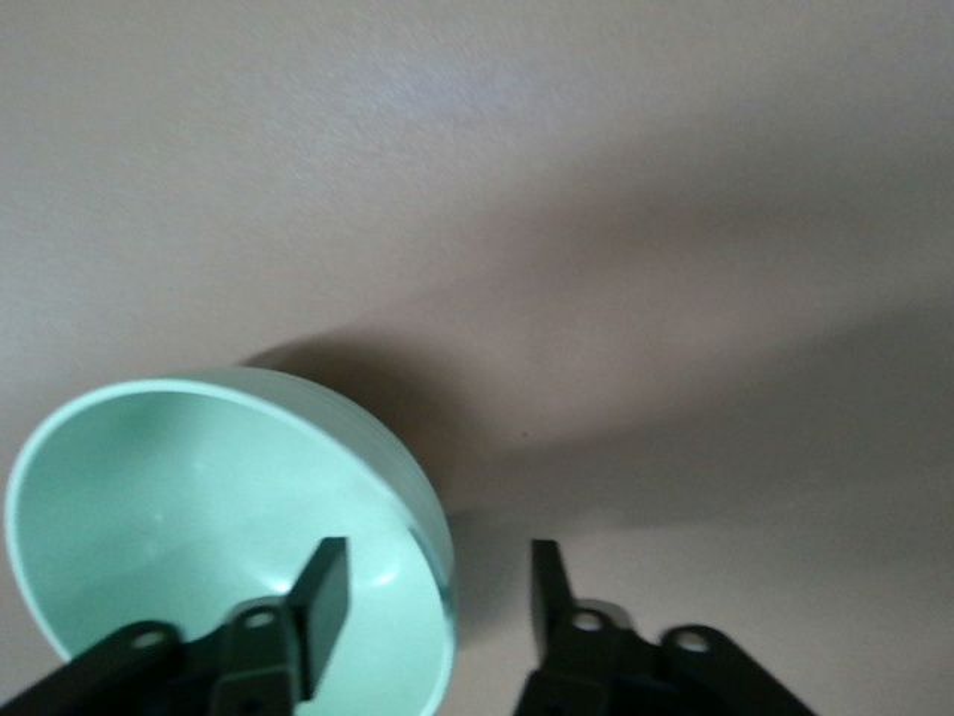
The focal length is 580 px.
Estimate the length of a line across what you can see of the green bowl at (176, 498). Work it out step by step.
Physical span ≈ 12.2 cm
Edges: (12, 476), (453, 583)
Apparent span = sqrt((453 - 12)^2 + (583 - 476)^2) = 454 px
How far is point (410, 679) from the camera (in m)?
0.177
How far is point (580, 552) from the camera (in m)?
0.201
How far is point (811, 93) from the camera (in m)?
0.145
